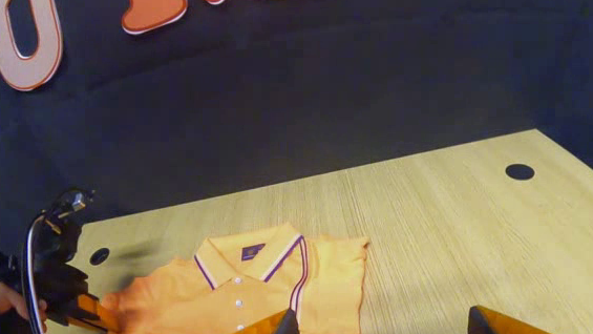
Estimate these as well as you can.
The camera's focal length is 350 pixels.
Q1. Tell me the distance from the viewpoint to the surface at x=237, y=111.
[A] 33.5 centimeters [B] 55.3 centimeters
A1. [B]

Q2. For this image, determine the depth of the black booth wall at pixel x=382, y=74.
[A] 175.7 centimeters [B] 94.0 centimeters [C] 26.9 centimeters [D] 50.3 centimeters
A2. [D]

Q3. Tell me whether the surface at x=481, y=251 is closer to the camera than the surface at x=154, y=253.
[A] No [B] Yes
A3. [B]

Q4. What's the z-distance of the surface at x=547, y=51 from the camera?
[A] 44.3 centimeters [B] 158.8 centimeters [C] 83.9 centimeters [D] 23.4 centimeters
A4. [A]

